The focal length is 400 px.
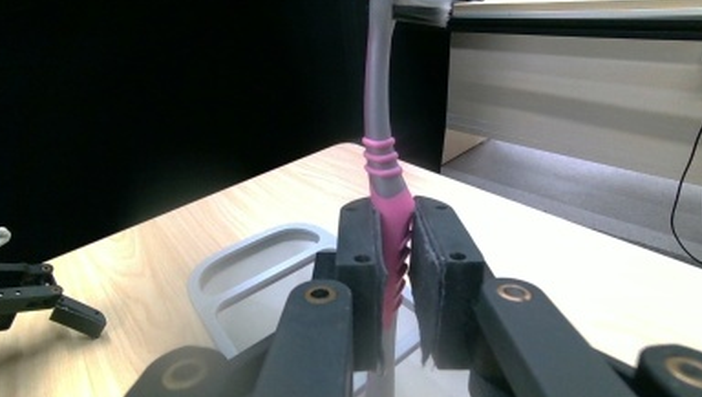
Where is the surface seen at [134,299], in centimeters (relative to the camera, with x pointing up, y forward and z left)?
(-9.2, 36.5, 19.9)

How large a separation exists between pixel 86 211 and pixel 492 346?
837mm

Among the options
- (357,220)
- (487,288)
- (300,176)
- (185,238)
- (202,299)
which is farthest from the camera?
(300,176)

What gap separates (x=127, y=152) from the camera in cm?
74.5

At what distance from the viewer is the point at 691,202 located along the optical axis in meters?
1.224

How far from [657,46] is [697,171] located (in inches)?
14.01

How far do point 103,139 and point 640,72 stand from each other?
4.312ft

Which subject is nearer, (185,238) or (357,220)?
(357,220)

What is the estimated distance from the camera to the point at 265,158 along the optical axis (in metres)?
0.934

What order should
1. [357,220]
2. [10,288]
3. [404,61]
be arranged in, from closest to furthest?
1. [357,220]
2. [10,288]
3. [404,61]

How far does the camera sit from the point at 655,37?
0.753 meters

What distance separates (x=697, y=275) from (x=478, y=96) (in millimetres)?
1292

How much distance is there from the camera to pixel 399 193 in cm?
9.7

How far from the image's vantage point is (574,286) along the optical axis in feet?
1.006

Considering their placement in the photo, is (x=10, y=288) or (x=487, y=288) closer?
(x=487, y=288)

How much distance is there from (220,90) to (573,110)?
42.11 inches

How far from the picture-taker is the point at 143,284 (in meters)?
0.382

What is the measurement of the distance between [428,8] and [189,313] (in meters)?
0.327

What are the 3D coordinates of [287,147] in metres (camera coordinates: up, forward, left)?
(0.123, 0.960, 0.151)

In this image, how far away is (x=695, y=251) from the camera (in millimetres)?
1190

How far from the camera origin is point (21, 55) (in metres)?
0.613

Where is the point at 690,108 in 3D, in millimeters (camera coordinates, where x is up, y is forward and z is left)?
(236, 1028, -893)

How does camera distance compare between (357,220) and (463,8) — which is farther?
(463,8)
